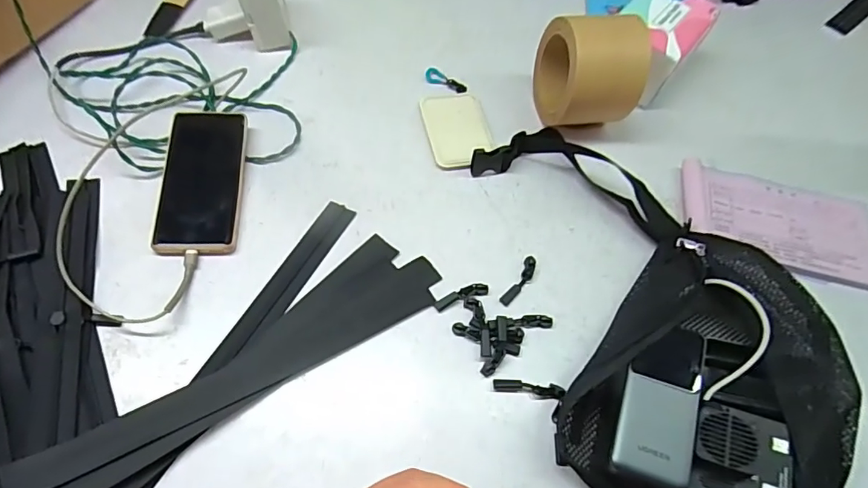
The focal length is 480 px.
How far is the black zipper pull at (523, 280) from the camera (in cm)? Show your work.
Edges: (535, 258), (504, 306)
Actual span parallel to the image plane ≈ 5.4 cm
Span in pixels = √((535 - 504)² + (306 - 258)²) = 57 px
Depth = focal length · actual span / span in pixels = 480 · 5.4 / 57 = 45.5 cm
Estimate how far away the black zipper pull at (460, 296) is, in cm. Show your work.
Edges: (433, 306), (487, 286)
Actual span parallel to the image plane ≈ 5.4 cm
Span in pixels = √((487 - 433)² + (306 - 286)²) = 58 px
Depth = focal length · actual span / span in pixels = 480 · 5.4 / 58 = 44.7 cm
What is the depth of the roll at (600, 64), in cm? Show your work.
Edges: (533, 68), (651, 68)
Actual span parallel to the image plane ≈ 12.6 cm
Span in pixels = 651 - 533 = 118 px
Depth = focal length · actual span / span in pixels = 480 · 12.6 / 118 = 51.3 cm
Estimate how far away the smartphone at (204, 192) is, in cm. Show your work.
Edges: (214, 112), (200, 255)
Actual span parallel to the image plane ≈ 14.3 cm
Span in pixels = √((214 - 200)² + (255 - 112)²) = 144 px
Depth = focal length · actual span / span in pixels = 480 · 14.3 / 144 = 47.7 cm
